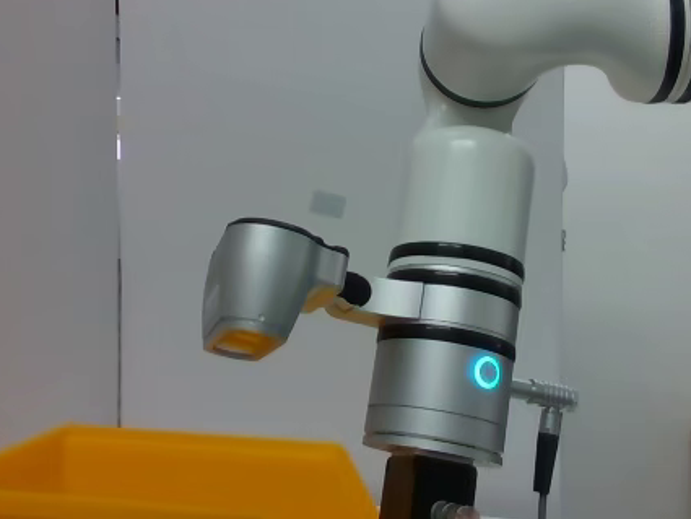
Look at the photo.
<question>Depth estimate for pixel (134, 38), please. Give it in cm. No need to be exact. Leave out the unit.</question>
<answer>90</answer>
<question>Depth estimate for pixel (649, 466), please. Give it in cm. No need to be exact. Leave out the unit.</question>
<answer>264</answer>
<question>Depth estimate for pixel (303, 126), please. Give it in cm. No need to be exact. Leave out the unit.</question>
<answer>88</answer>
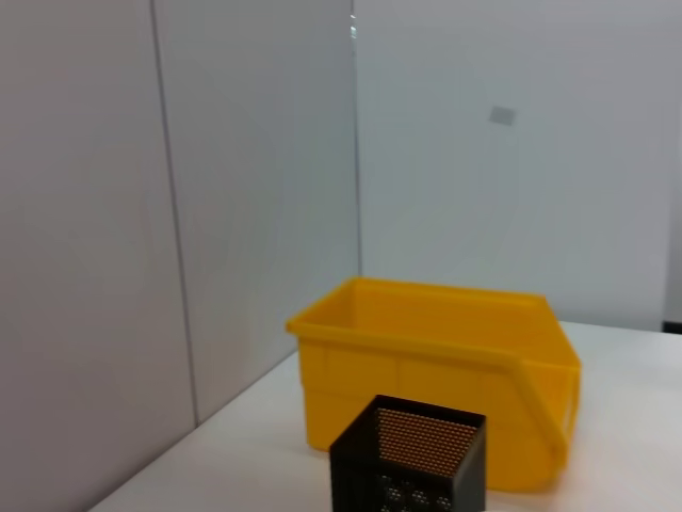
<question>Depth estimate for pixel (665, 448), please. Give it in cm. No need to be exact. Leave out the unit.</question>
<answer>54</answer>
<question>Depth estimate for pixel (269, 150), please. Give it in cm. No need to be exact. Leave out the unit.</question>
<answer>70</answer>
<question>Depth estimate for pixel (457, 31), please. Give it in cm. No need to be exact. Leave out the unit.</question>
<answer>83</answer>
